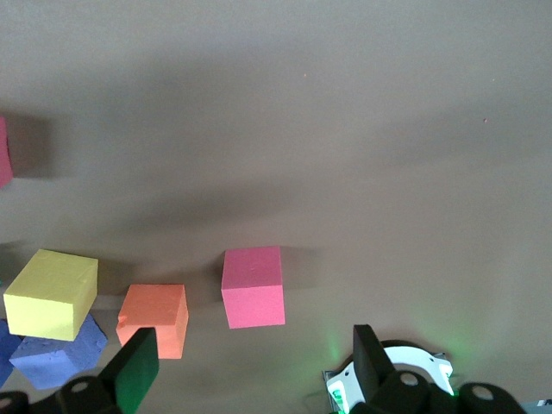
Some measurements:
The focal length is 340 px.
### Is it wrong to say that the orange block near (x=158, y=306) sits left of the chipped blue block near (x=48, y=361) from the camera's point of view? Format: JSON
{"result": "yes"}

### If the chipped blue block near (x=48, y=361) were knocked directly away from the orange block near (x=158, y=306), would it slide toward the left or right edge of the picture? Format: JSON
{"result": "left"}

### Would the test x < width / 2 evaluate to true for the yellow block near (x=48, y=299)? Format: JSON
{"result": "yes"}

